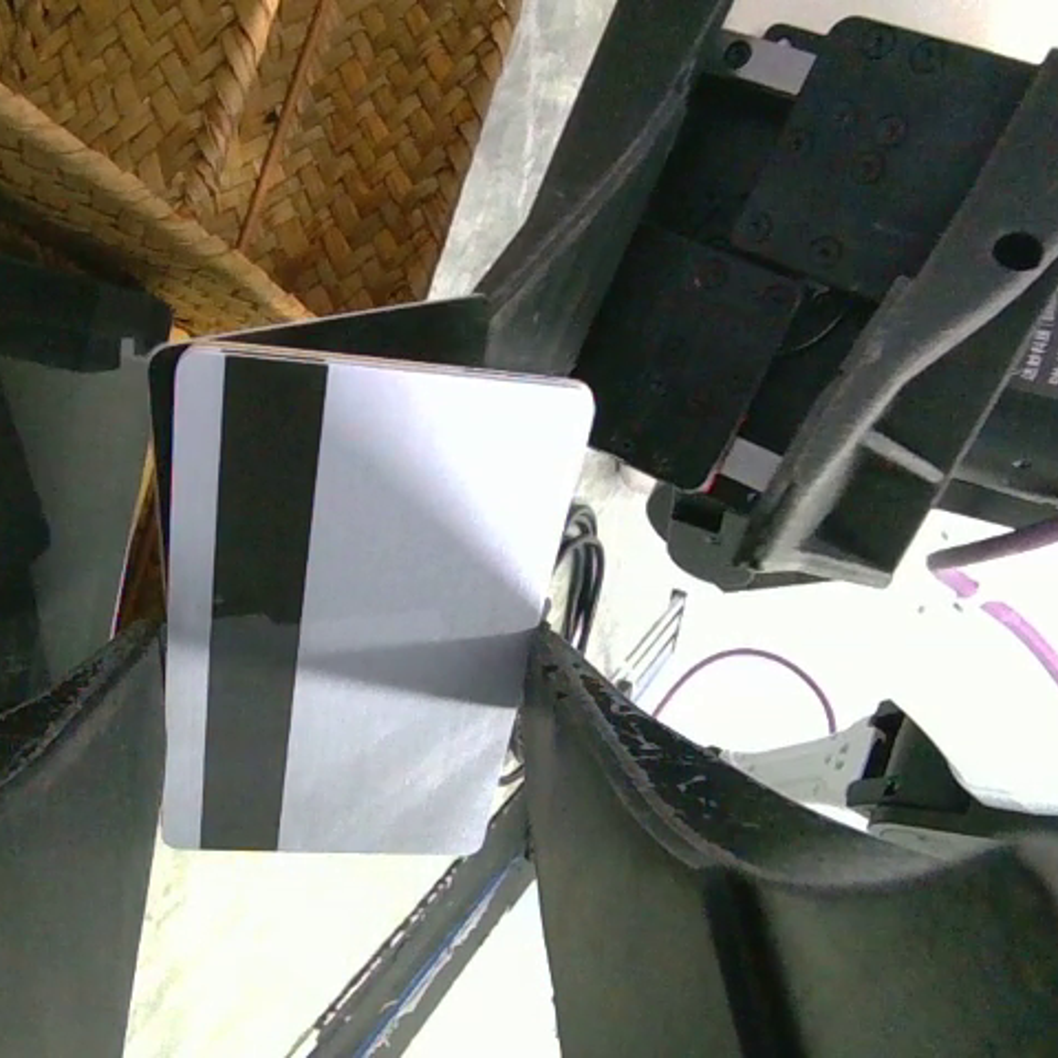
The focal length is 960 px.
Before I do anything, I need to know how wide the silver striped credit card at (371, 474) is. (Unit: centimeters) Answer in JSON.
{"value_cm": 5.4}
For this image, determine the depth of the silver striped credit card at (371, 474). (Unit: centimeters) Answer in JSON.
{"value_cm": 13.0}
